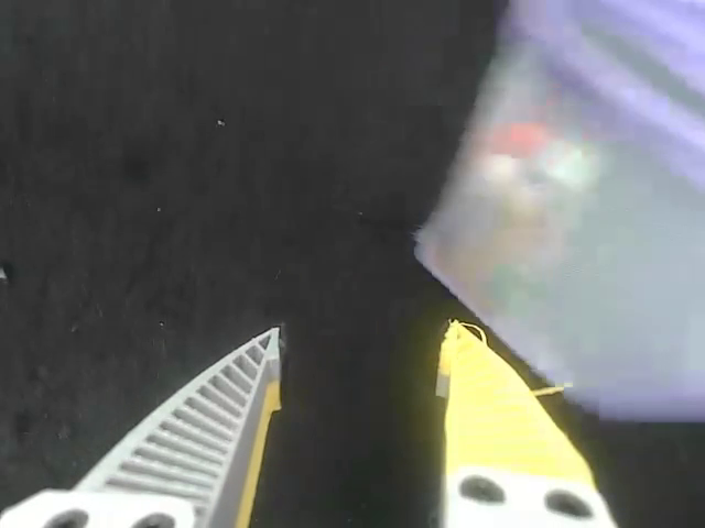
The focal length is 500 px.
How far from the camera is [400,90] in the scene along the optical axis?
0.31m

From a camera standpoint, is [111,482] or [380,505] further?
[380,505]

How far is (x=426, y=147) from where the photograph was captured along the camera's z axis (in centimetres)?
31.2

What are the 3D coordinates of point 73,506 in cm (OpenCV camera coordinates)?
(-3.6, 3.3, 6.7)

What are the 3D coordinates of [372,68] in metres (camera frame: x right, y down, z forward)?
(0.020, -0.115, 0.306)

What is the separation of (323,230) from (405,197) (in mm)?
56

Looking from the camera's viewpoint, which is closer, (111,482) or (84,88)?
(111,482)

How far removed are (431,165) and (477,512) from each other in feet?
0.85

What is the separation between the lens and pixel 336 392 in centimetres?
30.3

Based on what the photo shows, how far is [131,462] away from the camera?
80 millimetres

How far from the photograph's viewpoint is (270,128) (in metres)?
0.29

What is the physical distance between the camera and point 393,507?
30.8cm

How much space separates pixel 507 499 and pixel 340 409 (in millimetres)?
235

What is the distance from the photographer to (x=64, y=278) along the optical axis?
0.903 feet

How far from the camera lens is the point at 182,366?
286 millimetres

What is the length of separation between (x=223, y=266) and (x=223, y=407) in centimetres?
20.0

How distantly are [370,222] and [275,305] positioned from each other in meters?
0.08

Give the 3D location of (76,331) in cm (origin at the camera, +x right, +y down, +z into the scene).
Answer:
(-14.5, 4.1, 27.6)

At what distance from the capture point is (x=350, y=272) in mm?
304

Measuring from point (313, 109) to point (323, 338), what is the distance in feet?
0.45
